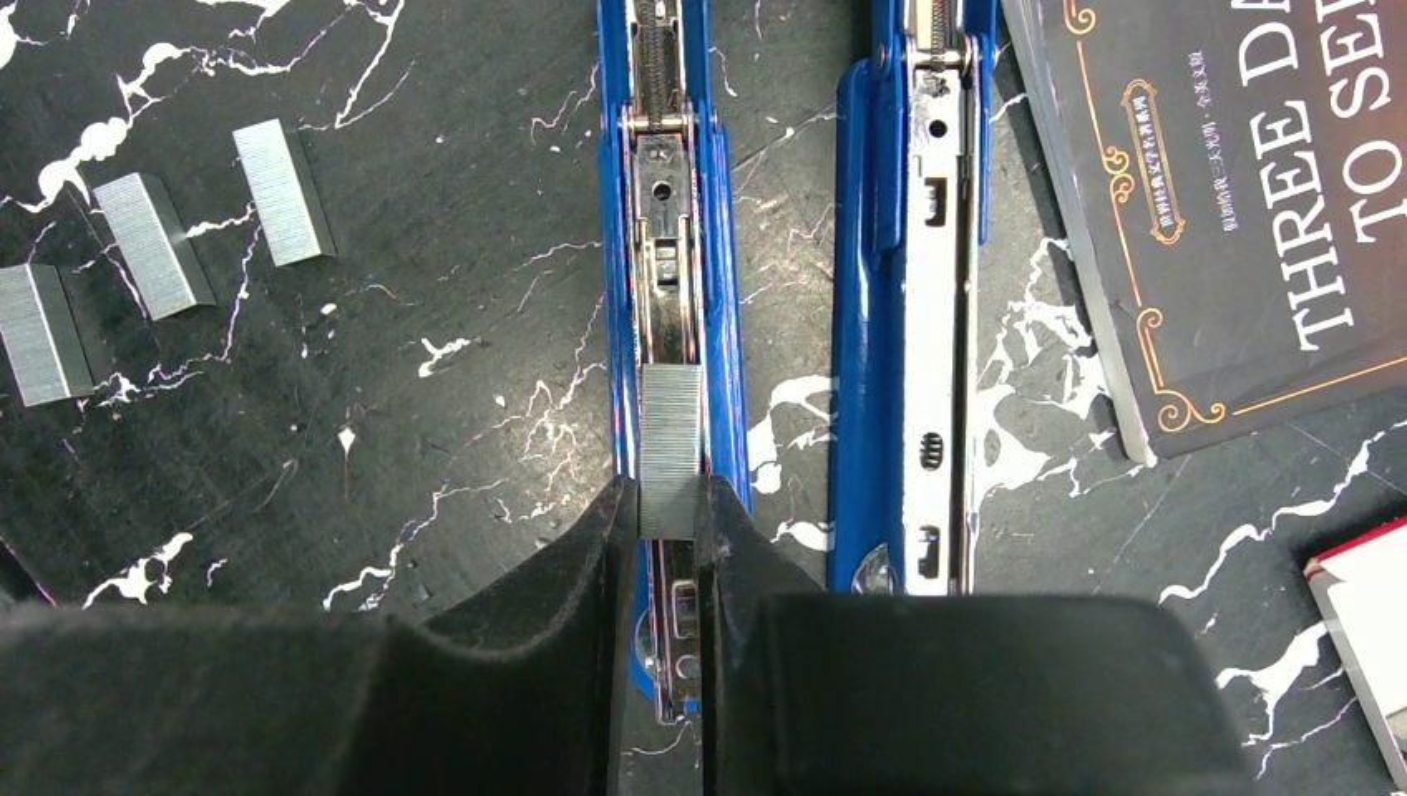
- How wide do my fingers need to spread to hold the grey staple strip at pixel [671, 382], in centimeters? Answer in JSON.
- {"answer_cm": 1.2}
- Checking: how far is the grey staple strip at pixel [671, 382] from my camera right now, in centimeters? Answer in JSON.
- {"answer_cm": 14.9}
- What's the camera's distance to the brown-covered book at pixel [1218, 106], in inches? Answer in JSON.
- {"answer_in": 6.6}
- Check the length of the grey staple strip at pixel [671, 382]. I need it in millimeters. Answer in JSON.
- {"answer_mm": 36}
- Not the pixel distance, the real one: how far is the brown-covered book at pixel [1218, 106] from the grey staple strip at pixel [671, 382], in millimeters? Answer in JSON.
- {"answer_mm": 145}
